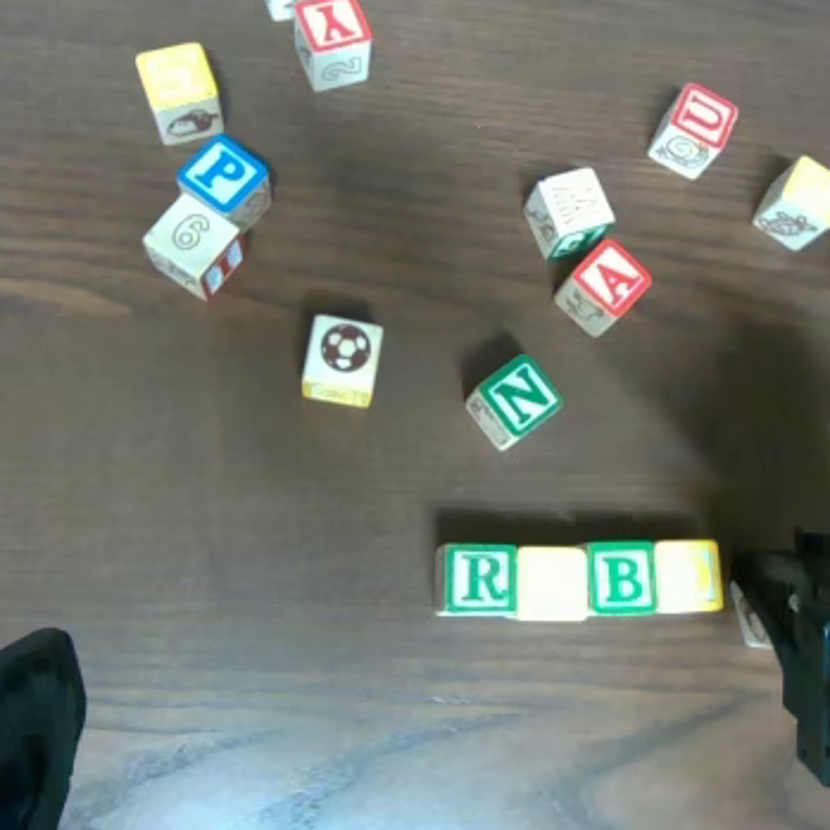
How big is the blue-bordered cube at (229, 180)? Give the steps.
Real size ≈ 3.7 cm
Endpoints: (195, 157), (268, 206)
Size in pixels = √((268 − 195)² + (206 − 157)²) = 88 px
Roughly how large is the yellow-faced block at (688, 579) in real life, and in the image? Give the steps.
Real size ≈ 3.0 cm
Endpoints: (688, 541), (688, 612)
Size in pixels = 612 − 541 = 71 px
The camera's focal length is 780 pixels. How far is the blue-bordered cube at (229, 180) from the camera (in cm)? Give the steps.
Distance = focal length × real size ÷ size in pixels = 780 × 3.7 ÷ 88 = 32.8 cm
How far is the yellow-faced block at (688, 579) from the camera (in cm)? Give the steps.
Distance = focal length × real size ÷ size in pixels = 780 × 3.0 ÷ 71 = 33.0 cm
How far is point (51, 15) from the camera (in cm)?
37.9
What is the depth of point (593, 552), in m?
0.33
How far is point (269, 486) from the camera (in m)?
0.34
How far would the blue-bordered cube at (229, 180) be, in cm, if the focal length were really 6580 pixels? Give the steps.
Distance = focal length × real size ÷ size in pixels = 6580 × 3.7 ÷ 88 = 276.7 cm
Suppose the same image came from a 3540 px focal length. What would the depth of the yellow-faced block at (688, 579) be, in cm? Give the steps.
Distance = focal length × real size ÷ size in pixels = 3540 × 3.0 ÷ 71 = 149.6 cm
